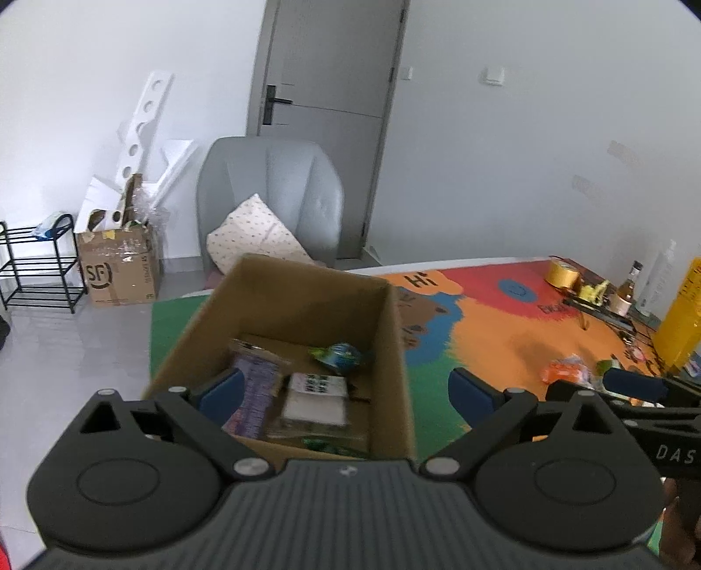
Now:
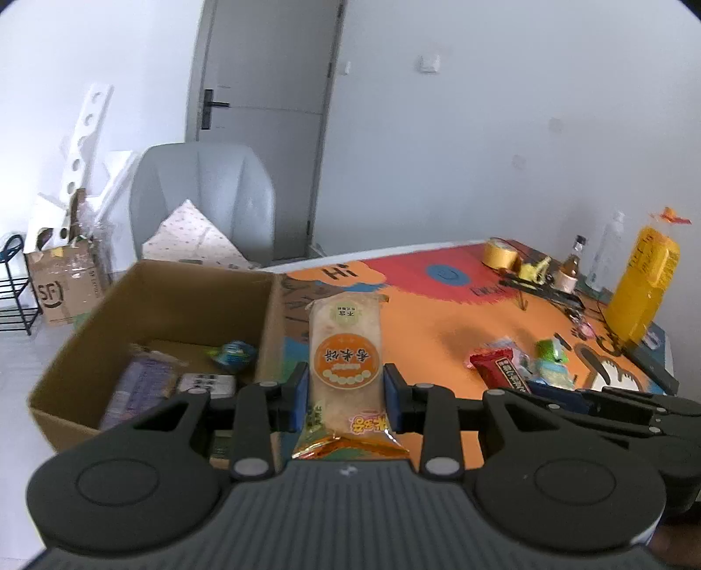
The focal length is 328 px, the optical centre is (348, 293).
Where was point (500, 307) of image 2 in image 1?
[564, 325]
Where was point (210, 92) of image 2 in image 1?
[273, 88]
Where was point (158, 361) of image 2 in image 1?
[263, 359]
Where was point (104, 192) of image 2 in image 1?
[161, 179]
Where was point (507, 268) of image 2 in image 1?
[568, 287]
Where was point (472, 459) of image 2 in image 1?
hidden
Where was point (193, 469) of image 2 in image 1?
on the gripper
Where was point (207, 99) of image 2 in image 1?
[270, 95]
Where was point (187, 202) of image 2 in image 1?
[255, 196]
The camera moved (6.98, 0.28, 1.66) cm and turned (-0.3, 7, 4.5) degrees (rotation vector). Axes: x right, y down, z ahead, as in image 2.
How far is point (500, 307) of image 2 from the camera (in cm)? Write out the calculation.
Match in image 1: (564, 325)
Lens distortion: too large to triangulate
Estimated depth: about 53.8 cm
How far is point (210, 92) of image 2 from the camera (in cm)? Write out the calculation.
Match in image 1: (273, 88)
Lens distortion: too large to triangulate
Estimated depth: about 140.1 cm
